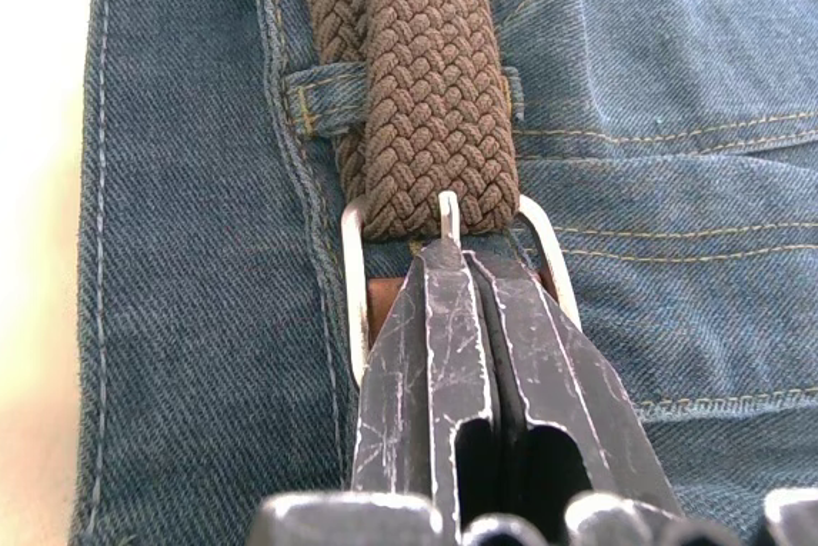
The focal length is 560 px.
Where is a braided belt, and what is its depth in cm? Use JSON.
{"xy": [421, 75], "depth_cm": 10.4}
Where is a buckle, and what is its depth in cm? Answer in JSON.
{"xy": [354, 275], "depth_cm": 9.9}
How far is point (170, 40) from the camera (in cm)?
11.9
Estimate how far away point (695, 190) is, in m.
0.135
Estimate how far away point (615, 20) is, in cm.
16.1
